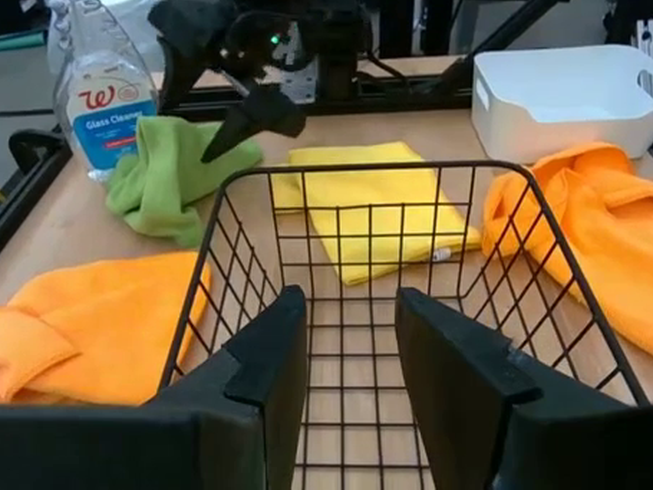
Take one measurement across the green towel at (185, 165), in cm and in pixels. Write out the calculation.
Actual size ~ 13.3 cm
Endpoints: (151, 235), (207, 123)
Size in pixels = sqrt((207 - 151)**2 + (235 - 123)**2) = 125 px
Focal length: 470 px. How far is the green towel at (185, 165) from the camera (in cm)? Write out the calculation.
Distance = focal length * actual size / size in pixels = 470 * 13.3 / 125 = 50.0 cm
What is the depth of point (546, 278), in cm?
42.2
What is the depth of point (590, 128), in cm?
50.0
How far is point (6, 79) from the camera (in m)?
3.297
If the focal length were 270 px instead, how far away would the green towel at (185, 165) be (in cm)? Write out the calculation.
Distance = focal length * actual size / size in pixels = 270 * 13.3 / 125 = 28.7 cm
